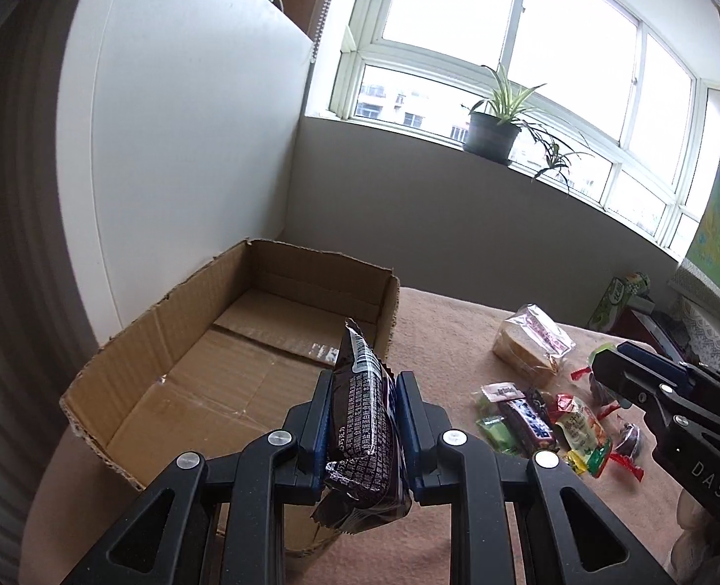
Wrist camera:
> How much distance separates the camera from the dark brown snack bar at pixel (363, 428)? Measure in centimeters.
8.5 cm.
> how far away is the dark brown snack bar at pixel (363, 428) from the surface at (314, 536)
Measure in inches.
4.5 in.
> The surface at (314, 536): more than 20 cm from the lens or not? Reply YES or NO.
NO.
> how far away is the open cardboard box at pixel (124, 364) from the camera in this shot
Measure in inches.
6.3 in.
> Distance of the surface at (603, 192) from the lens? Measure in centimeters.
135.3 cm.
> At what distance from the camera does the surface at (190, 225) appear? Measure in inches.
13.3 in.
